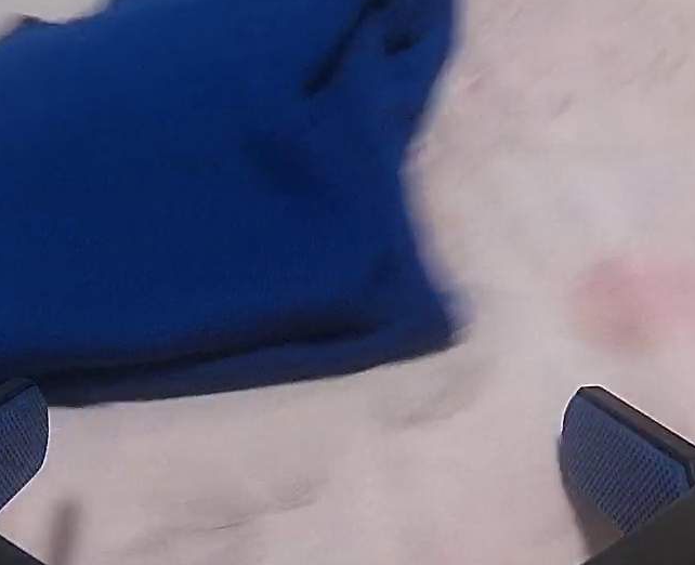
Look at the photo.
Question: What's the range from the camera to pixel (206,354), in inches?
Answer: The depth is 7.5 in.

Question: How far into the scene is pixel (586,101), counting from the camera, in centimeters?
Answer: Maybe 23.9 cm.

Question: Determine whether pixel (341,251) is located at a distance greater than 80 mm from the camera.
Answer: yes

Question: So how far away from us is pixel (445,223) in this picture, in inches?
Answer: Pixel (445,223) sits about 8.4 in away.

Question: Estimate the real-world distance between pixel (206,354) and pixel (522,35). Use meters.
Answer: ~0.173 m

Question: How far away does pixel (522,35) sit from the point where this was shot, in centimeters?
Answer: 28.3 cm from the camera.

